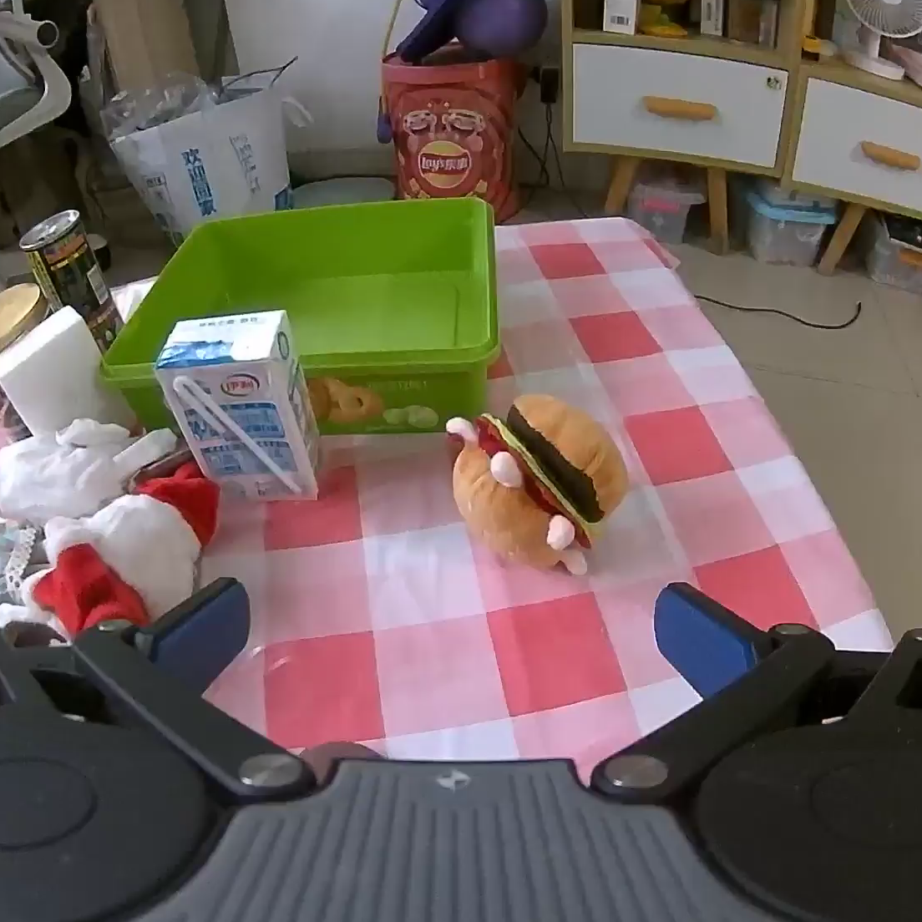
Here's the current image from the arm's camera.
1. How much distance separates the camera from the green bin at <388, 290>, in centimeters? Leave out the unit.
49.4
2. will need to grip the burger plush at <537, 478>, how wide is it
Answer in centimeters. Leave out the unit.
7.3
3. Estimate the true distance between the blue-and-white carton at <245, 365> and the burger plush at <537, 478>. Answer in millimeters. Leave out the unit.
143
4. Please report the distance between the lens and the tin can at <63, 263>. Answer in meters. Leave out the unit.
0.383
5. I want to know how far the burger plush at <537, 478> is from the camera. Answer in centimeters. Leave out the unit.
25.8
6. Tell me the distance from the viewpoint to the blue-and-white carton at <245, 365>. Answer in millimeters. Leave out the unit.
277
